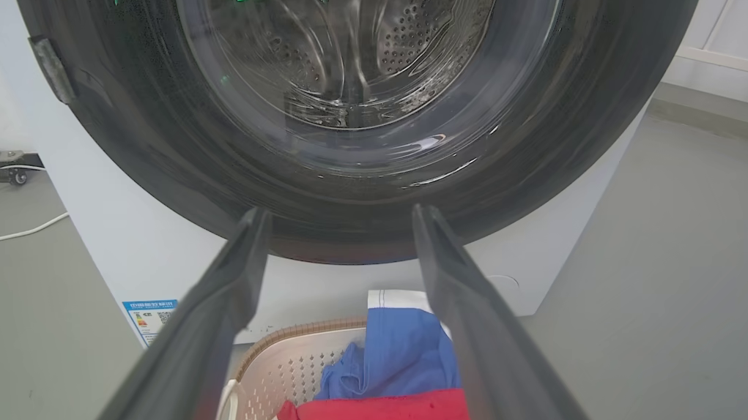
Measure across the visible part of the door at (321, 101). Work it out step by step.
Physical span ≈ 47.3 cm
Opposite edges: (61, 101), (646, 101)
Span in the image = 646 − 61 = 585 px
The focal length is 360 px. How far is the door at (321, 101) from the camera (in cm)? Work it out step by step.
Depth = focal length × physical span ÷ span in the image = 360 × 47.3 ÷ 585 = 29.1 cm
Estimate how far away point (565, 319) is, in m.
0.613
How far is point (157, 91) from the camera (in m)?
0.286
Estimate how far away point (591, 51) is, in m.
0.293
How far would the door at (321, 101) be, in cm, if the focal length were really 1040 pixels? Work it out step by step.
Depth = focal length × physical span ÷ span in the image = 1040 × 47.3 ÷ 585 = 84.1 cm
